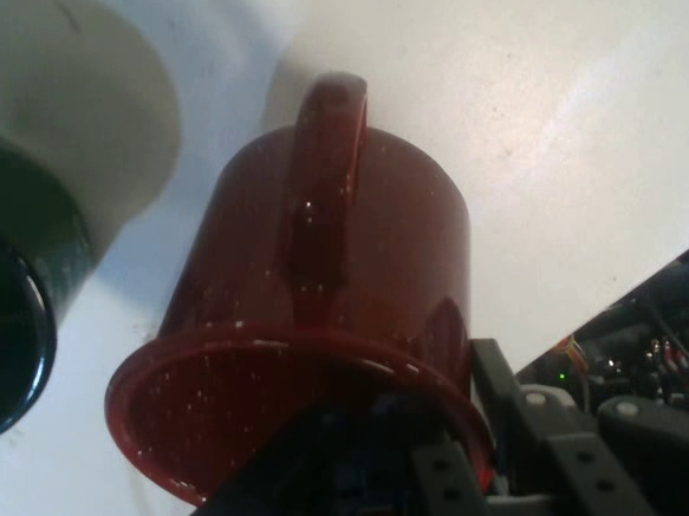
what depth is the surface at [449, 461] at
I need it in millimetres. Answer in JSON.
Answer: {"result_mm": 111}
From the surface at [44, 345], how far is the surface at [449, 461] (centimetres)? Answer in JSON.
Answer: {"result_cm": 14.4}
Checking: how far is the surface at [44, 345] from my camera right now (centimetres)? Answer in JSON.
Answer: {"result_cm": 21.0}
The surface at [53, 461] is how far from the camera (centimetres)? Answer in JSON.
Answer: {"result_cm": 32.5}
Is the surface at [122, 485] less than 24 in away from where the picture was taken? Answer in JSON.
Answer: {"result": true}
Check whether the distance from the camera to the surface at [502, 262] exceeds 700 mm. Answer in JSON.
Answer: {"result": false}
